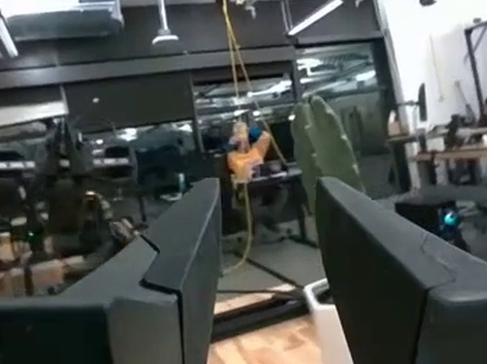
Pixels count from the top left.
Input: you're the gripper. is the cactus at (323, 147) less than 20 centimetres from your fingertips?
Output: No
